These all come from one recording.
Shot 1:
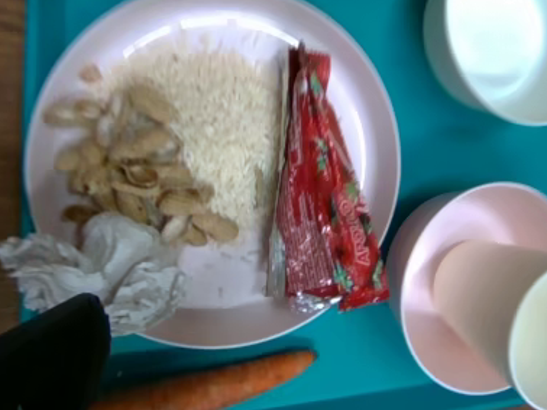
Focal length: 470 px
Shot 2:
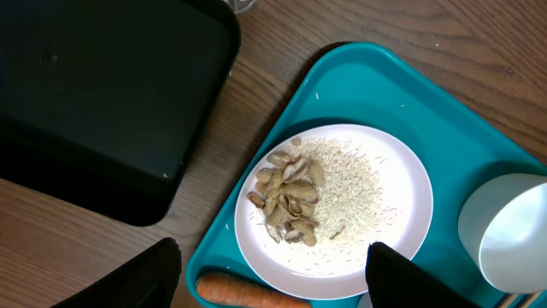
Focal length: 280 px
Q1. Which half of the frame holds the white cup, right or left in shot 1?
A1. right

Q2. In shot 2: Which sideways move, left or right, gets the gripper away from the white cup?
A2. left

